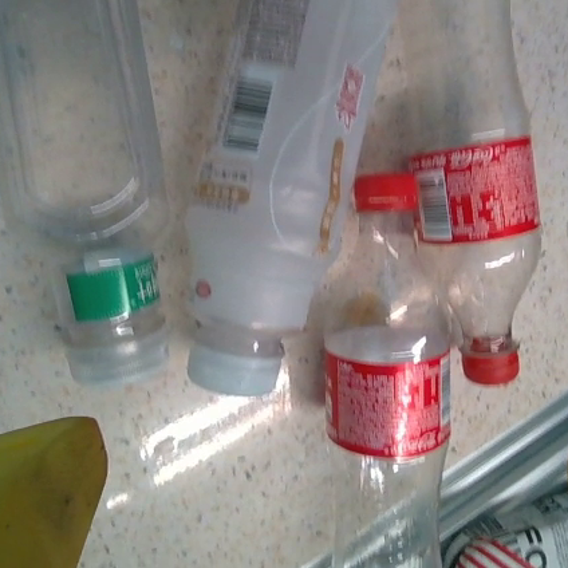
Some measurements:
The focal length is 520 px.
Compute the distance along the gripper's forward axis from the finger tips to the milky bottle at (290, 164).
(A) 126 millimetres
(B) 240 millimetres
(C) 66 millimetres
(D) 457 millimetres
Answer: (A) 126 millimetres
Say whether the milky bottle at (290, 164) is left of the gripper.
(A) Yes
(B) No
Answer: (A) Yes
